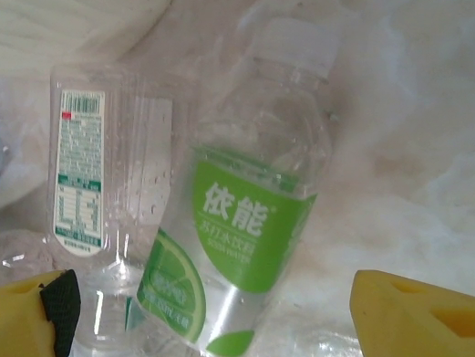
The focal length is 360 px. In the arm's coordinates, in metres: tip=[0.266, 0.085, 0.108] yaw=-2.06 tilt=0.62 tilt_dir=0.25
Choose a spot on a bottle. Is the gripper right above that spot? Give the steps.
Bottle: pixel (242, 199)
Spot straight below the gripper: (267, 246)
Offset right in the picture ≈ -0.010 m
Offset up in the picture ≈ 0.017 m
Picture right, in the arm's axes = (cos(yaw), sin(yaw)) = (cos(-2.06), sin(-2.06)) = (-0.470, -0.883)
Picture up, in the arm's axes = (-sin(yaw), cos(yaw)) = (0.883, -0.470)
Move = offset right × picture right + offset up × picture up = -0.010 × (-0.470, -0.883) + 0.017 × (0.883, -0.470) = (0.020, 0.001) m
New position = tip + move = (0.266, 0.085) + (0.020, 0.001) = (0.286, 0.086) m
Distance to move = √(0.020² + 0.001²) = 0.02002 m
Lined up (within 0.02 m)? 0.02002 ≥ 0.02, so no
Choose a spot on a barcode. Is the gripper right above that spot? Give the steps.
Barcode: pixel (83, 103)
Spot straight below the gripper: (267, 246)
Offset right in the picture ≈ -0.084 m
Offset up in the picture ≈ 0.057 m
Picture right, in the arm's axes = (cos(yaw), sin(yaw)) = (cos(-2.06), sin(-2.06)) = (-0.470, -0.883)
Picture up, in the arm's axes = (-sin(yaw), cos(yaw)) = (0.883, -0.470)
Move = offset right × picture right + offset up × picture up = -0.084 × (-0.470, -0.883) + 0.057 × (0.883, -0.470) = (0.090, 0.047) m
New position = tip + move = (0.266, 0.085) + (0.090, 0.047) = (0.356, 0.132) m
Distance to move = √(0.090² + 0.047²) = 0.102 m
Lined up (within 0.02 m)? 0.102 ≥ 0.02, so no
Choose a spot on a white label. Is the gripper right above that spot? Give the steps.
White label: pixel (81, 123)
Spot straight below the gripper: (267, 246)
Offset right in the picture ≈ -0.086 m
Offset up in the picture ≈ 0.048 m
Picture right, in the arm's axes = (cos(yaw), sin(yaw)) = (cos(-2.06), sin(-2.06)) = (-0.470, -0.883)
Picture up, in the arm's axes = (-sin(yaw), cos(yaw)) = (0.883, -0.470)
Move = offset right × picture right + offset up × picture up = -0.086 × (-0.470, -0.883) + 0.048 × (0.883, -0.470) = (0.083, 0.053) m
New position = tip + move = (0.266, 0.085) + (0.083, 0.053) = (0.349, 0.138) m
Distance to move = √(0.083² + 0.053²) = 0.098 m
Lined up (within 0.02 m)? 0.098 ≥ 0.02, so no
